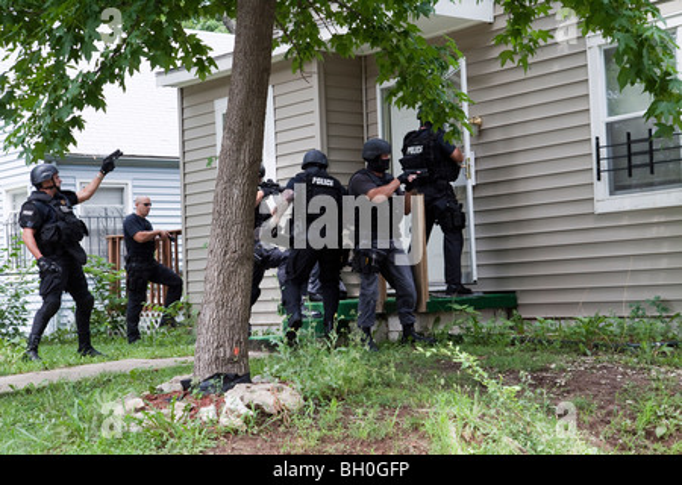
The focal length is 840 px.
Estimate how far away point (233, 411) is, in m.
4.781
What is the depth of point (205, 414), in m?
4.805
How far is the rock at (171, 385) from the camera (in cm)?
582.8
